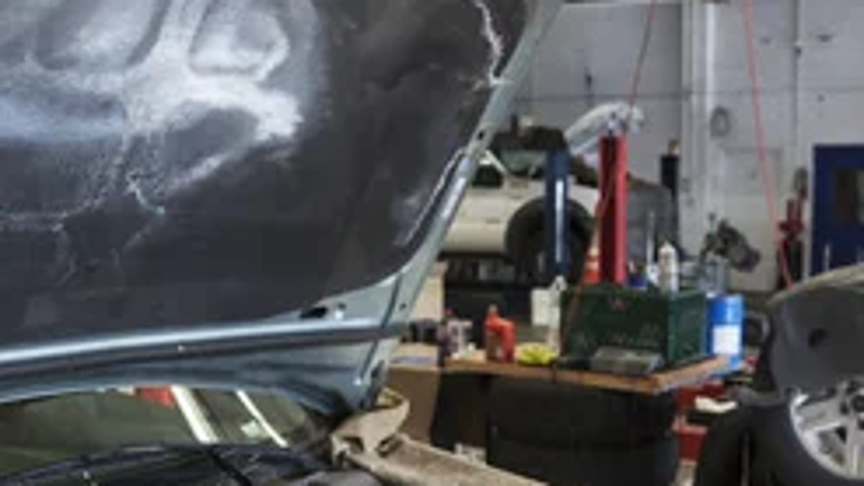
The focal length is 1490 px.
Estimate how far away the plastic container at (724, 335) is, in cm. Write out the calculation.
Endpoints: (731, 294), (729, 367)
Actual span ≈ 30.4 cm
Apparent span = √((731 - 729)² + (367 - 294)²) = 73 px
Depth = focal length · actual span / apparent span = 1490 · 30.4 / 73 = 620.5 cm
